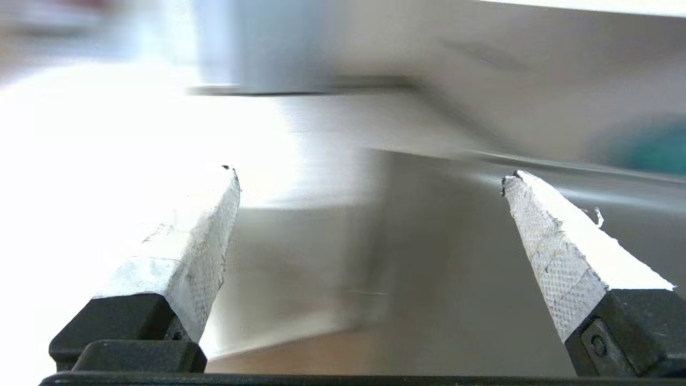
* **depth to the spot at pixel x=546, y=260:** 11.3 centimetres
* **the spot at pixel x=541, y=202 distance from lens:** 11.8 centimetres
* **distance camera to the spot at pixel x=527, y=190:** 12.8 centimetres
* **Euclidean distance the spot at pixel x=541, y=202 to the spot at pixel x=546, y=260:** 1.9 centimetres
